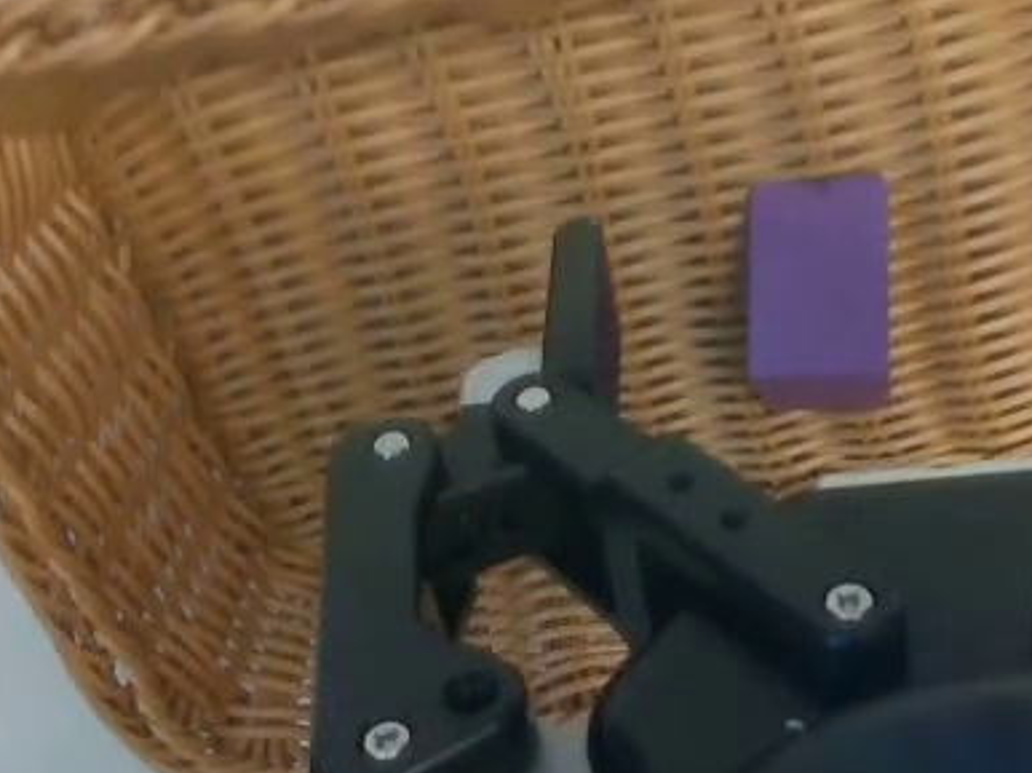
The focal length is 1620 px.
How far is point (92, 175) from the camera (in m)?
0.351
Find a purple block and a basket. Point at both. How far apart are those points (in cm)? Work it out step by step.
Purple block: at (816, 231), depth ≈ 34.5 cm
Basket: at (180, 217), depth ≈ 35.5 cm
Offset in the image plane ≈ 13.8 cm
Depth offset = 35.5 - 34.5 = 1.0 cm
Distance = √(offset in the image plane² + depth offset²) = √(13.8² + 1.0²) = 13.8 cm
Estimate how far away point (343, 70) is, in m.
0.338
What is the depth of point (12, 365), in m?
0.331
